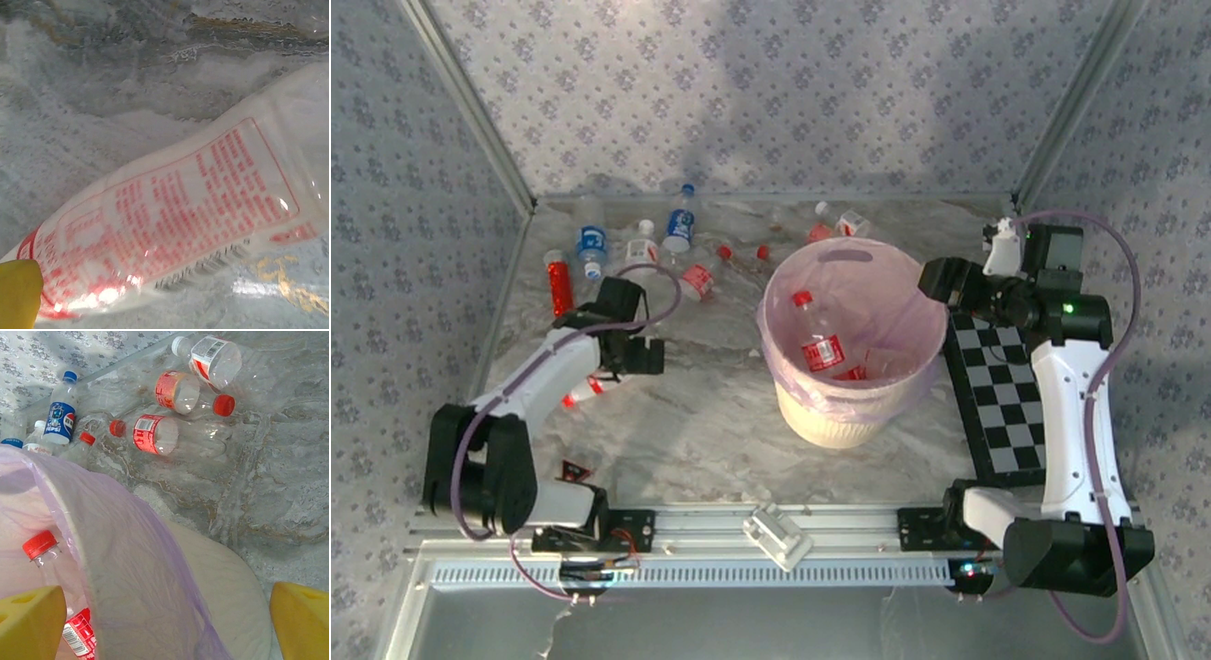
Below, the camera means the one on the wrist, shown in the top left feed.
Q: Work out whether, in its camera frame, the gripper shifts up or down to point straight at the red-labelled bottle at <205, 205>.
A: Up.
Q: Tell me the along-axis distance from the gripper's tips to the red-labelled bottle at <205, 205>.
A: 1.6 cm.
